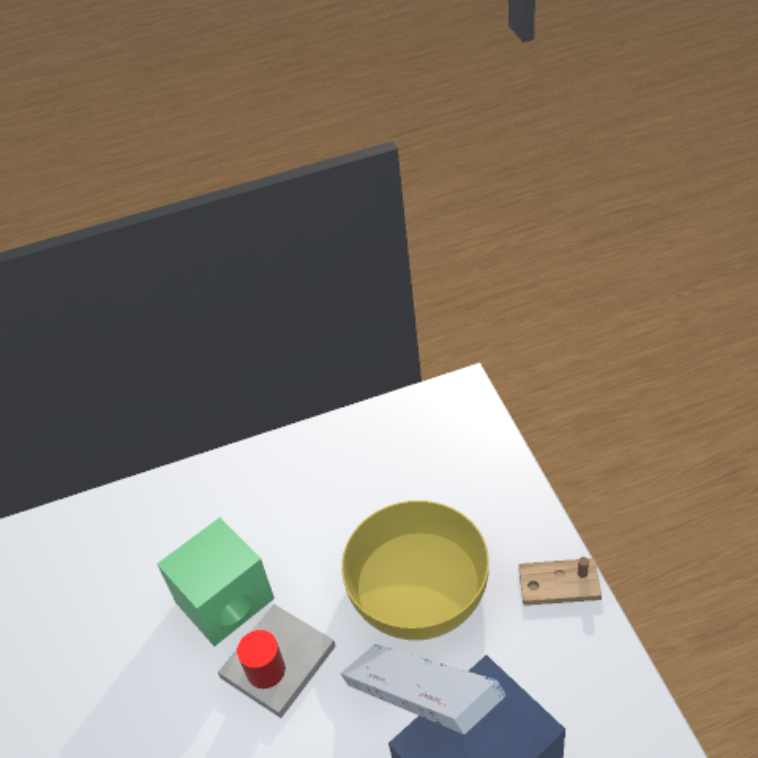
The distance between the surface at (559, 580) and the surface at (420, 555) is 14.9 cm.
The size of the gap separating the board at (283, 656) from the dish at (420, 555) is 3.6 cm.
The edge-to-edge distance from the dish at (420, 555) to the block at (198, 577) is 7.7 cm.
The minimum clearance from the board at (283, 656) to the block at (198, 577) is 1.1 cm.
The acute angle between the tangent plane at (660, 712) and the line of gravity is 90 degrees.
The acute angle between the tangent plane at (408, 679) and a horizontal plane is 46 degrees.
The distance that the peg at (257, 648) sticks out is 4.5 cm.
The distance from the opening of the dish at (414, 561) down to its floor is 4.4 cm.
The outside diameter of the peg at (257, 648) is 3.9 cm.
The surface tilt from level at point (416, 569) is 0 degrees.
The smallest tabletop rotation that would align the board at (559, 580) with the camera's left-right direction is 1 degree.
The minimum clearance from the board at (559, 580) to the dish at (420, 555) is 3.7 cm.
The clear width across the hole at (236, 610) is 3.9 cm.
